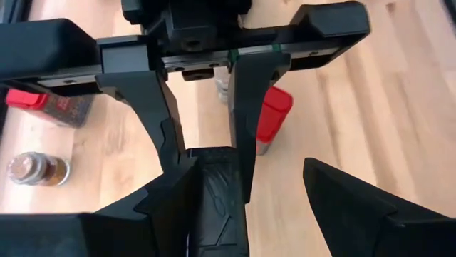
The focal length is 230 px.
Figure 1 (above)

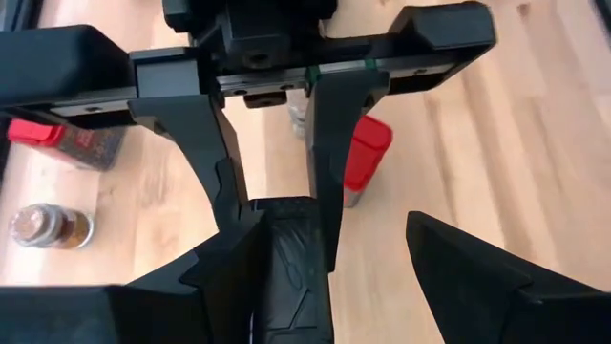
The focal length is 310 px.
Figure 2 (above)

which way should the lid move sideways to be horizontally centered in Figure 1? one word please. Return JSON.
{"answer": "right"}

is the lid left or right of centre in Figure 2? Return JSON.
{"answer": "left"}

